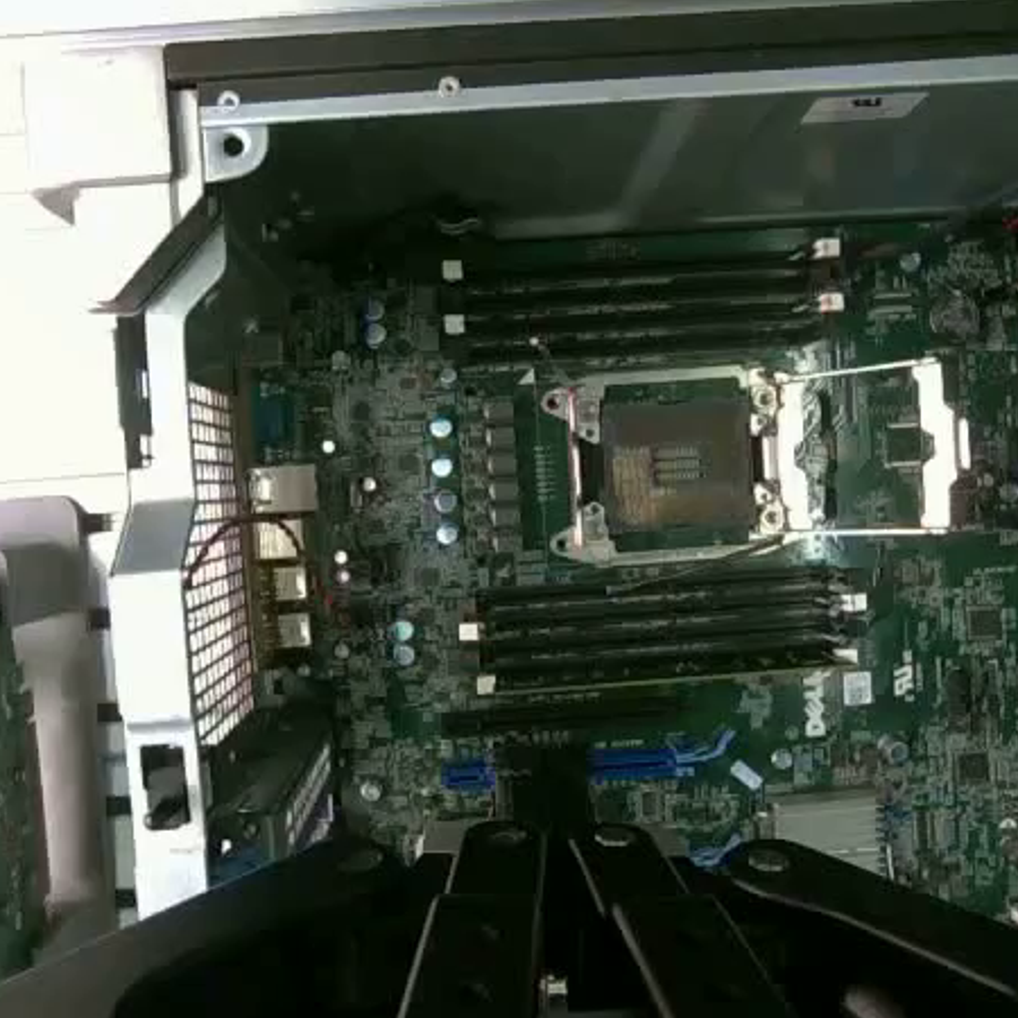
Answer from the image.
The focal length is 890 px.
- the processor chip located at (679, 460)_width: 5.7 cm
- range to the processor chip located at (679, 460): 35.1 cm
